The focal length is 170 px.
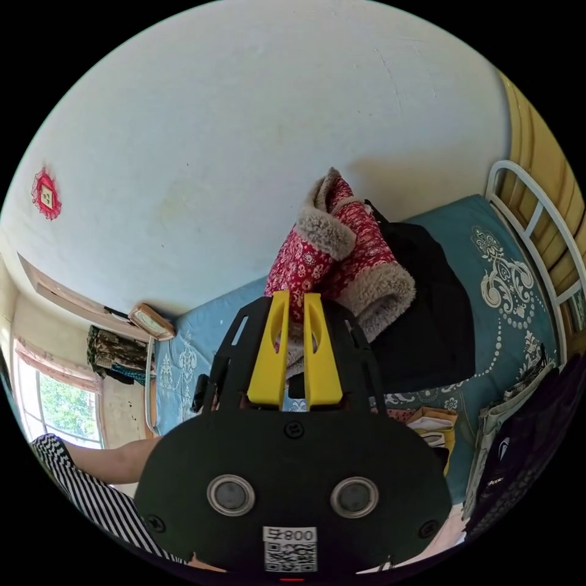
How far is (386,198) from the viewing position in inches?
15.37

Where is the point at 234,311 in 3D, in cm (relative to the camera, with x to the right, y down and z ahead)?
(-27.7, 5.7, 75.3)

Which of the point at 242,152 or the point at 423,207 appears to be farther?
the point at 423,207

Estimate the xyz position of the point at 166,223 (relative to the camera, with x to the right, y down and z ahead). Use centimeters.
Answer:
(-37.7, -21.9, 39.0)

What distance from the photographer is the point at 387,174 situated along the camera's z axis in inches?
12.83

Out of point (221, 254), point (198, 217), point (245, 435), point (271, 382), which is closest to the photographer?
point (245, 435)

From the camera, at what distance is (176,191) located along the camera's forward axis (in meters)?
0.32

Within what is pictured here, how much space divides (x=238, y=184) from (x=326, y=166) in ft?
0.67

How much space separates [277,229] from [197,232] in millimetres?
244

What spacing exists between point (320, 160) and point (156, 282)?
807mm

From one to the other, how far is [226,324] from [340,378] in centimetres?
77.7

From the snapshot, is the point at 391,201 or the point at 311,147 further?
the point at 391,201

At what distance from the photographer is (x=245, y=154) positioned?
275 millimetres

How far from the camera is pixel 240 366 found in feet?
0.23

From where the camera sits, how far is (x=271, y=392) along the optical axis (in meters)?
0.06

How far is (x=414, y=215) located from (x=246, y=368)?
626mm

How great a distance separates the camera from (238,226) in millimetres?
453

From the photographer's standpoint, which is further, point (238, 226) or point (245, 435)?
point (238, 226)

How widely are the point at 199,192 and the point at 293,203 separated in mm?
240

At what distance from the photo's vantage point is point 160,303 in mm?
821

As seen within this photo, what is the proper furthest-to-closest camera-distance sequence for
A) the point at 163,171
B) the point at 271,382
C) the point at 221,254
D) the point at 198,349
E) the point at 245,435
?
1. the point at 198,349
2. the point at 221,254
3. the point at 163,171
4. the point at 271,382
5. the point at 245,435

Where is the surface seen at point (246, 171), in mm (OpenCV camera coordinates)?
(-108, -281, 311)

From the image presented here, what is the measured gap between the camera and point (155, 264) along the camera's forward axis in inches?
21.15
